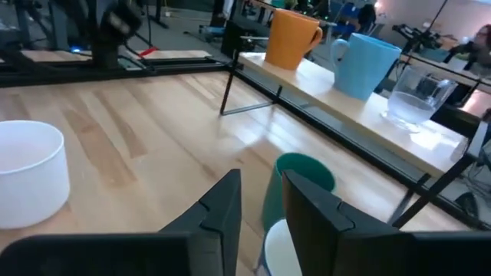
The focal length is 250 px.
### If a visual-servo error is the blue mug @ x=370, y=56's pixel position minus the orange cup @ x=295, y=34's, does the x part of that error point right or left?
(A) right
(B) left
(A)

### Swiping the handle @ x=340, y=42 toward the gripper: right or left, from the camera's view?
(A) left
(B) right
(A)

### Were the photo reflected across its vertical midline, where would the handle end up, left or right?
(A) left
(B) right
(A)

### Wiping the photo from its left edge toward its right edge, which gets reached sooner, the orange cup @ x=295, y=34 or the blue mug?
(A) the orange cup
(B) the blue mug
(A)

